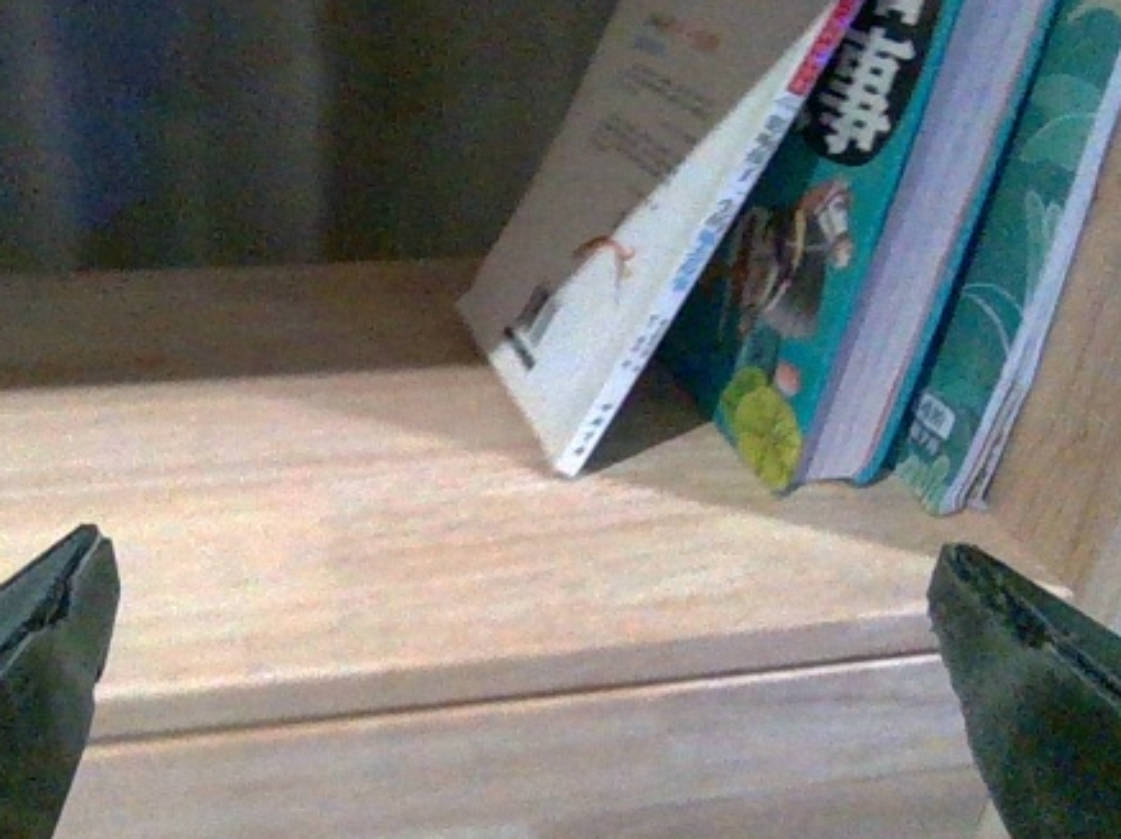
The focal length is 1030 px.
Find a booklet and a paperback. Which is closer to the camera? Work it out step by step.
Booklet: pixel (1071, 139), depth ~ 29.1 cm
Paperback: pixel (636, 164), depth ~ 37.9 cm
Depths: 29.1 < 37.9
Closer: booklet
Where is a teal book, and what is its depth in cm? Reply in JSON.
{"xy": [876, 113], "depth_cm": 31.2}
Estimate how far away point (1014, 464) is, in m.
0.328
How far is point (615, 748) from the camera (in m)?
0.301
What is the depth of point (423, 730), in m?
0.285
